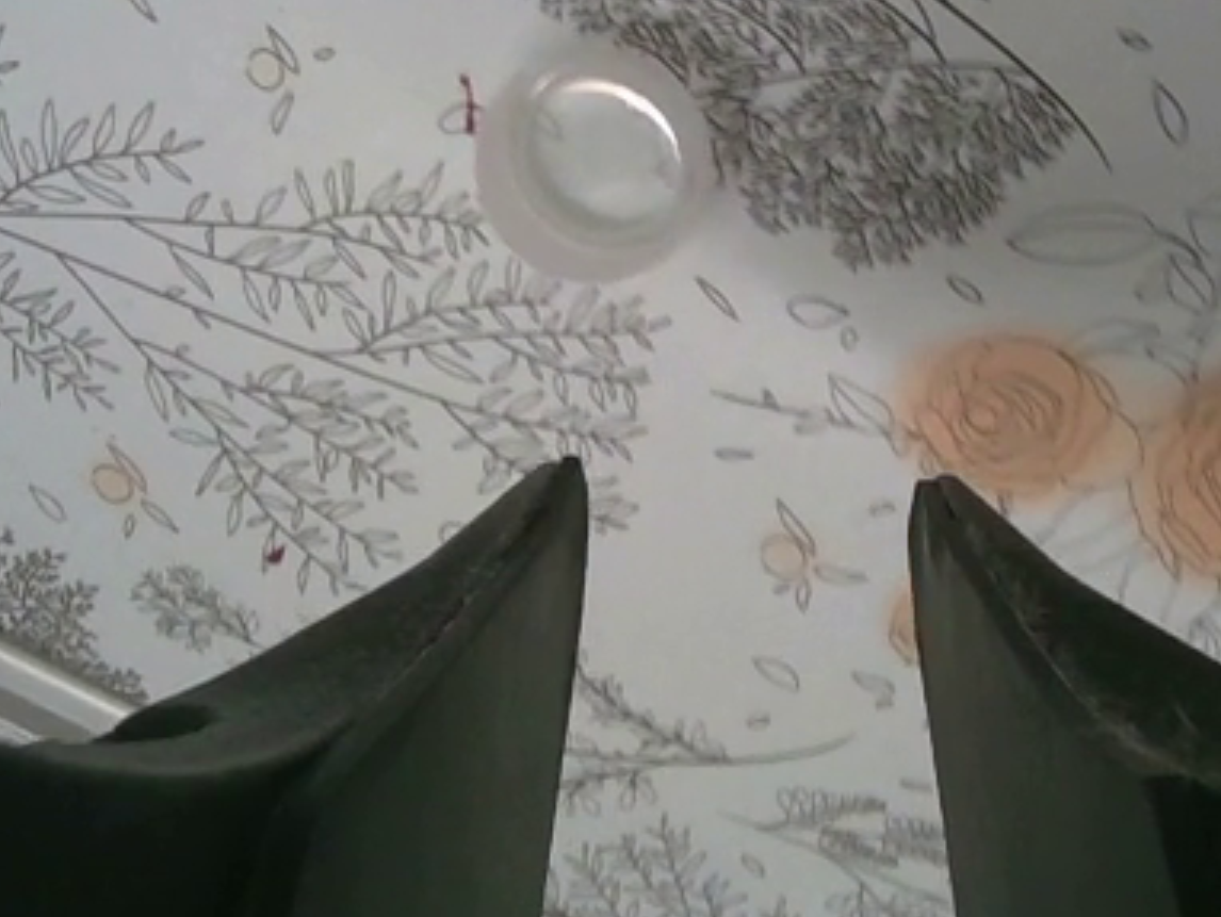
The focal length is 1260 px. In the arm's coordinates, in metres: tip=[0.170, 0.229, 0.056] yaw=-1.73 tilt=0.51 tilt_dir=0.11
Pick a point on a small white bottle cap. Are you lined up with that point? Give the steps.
Small white bottle cap: at (596, 148)
Going straight down, the gripper lands at: (796, 350)
Error right in the image ≈ -0.030 m
Error up in the image ≈ 0.031 m
Image right, in the arm's axes = (cos(yaw), sin(yaw)) = (cos(-1.73), sin(-1.73)) = (-0.159, -0.987)
Image up, in the arm's axes = (-sin(yaw), cos(yaw)) = (0.987, -0.159)
Move = error right × image right + error up × image up = -0.030 × (-0.159, -0.987) + 0.031 × (0.987, -0.159) = (0.035, 0.025) m
Target = tip + move = (0.170, 0.229) + (0.035, 0.025) = (0.205, 0.254) m
Distance to move = √(0.035² + 0.025²) = 0.043 m
Lined up (within 0.02 m)? 0.043 ≥ 0.02, so no
